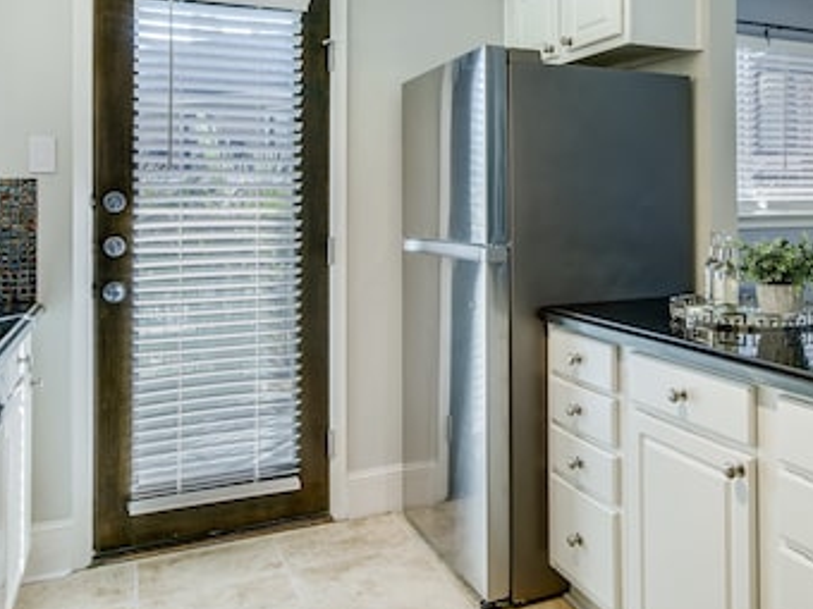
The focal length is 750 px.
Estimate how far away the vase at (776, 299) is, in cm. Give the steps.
Endpoints: (755, 298), (803, 300)
Actual size ≈ 12.2 cm
Size in the image = √((803 − 755)² + (300 − 298)²) = 48 px
Distance from the camera = focal length × actual size ÷ size in the image = 750 × 12.2 ÷ 48 = 190.6 cm
